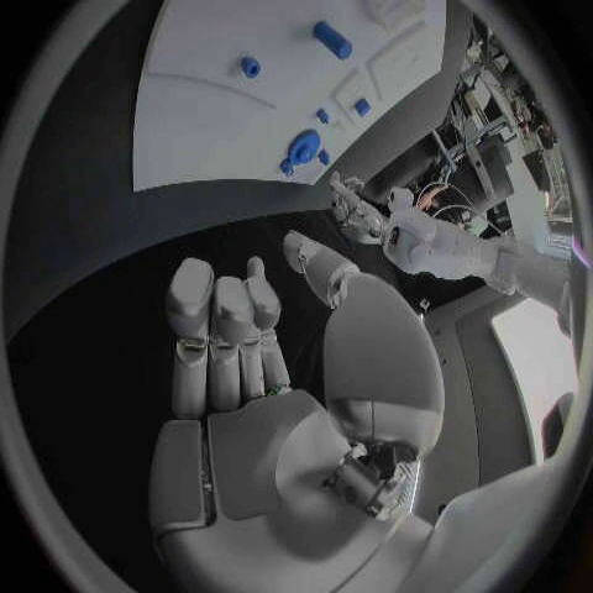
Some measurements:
Pixel (274,204) — depth?
(1) 234 mm
(2) 403 mm
(3) 136 mm
-> 2
How much distance separates the camera from pixel (240,214)?
(1) 1624 mm
(2) 3553 mm
(3) 742 mm
(4) 339 mm
-> 4
Could you estimate how far pixel (264,120) is from the camera?
(1) 270 mm
(2) 158 mm
(3) 54 mm
(4) 92 mm
-> 2
